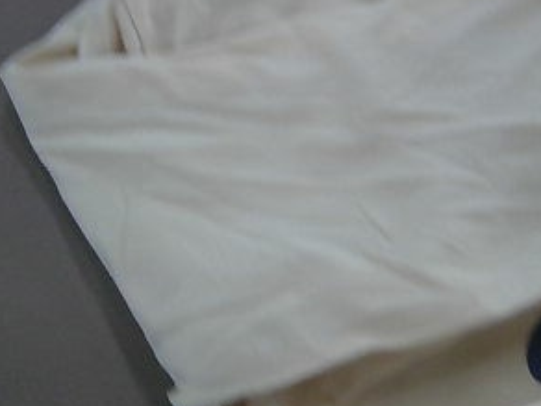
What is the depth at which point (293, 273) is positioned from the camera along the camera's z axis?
30.2 centimetres

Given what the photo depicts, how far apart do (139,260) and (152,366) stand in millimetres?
39

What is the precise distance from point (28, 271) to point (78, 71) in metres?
0.076

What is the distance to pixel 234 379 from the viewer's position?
29.8 cm

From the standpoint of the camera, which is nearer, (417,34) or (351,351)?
(351,351)

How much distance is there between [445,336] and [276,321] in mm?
60

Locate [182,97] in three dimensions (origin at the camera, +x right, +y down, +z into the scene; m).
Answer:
(-0.033, -0.040, 0.323)

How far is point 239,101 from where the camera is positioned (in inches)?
12.66

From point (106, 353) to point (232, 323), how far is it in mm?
51

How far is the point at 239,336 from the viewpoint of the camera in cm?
29.9

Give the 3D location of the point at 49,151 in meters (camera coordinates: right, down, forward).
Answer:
(-0.081, -0.019, 0.323)

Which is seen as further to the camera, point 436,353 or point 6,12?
point 6,12

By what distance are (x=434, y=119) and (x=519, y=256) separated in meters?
0.059

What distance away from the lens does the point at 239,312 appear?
300 millimetres

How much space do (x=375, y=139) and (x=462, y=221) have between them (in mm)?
44

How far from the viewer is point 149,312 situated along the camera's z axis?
305 mm

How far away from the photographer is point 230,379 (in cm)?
29.8

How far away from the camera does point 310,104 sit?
322 mm

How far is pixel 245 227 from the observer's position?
1.014 ft

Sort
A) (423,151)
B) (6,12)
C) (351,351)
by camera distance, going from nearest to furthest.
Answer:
(351,351) → (423,151) → (6,12)

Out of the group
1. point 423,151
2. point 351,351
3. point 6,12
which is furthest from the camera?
point 6,12

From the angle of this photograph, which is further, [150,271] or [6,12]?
[6,12]

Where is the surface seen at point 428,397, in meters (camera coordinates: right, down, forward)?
(0.056, 0.068, 0.304)
